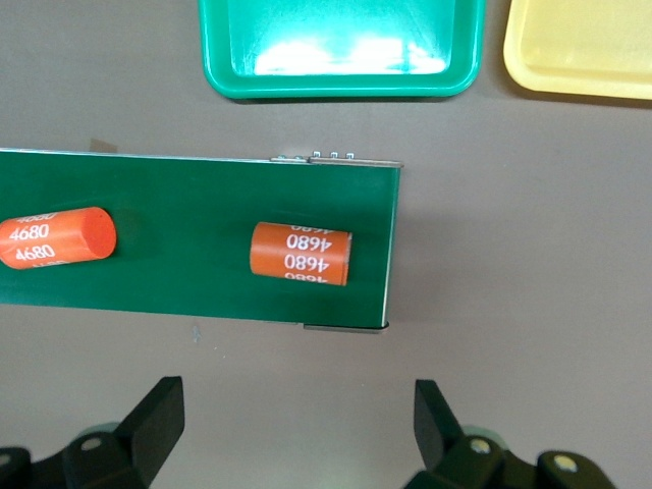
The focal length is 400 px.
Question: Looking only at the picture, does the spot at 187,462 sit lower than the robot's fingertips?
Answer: yes

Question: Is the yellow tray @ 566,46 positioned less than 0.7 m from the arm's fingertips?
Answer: yes

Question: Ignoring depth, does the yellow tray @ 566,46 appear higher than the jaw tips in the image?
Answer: yes

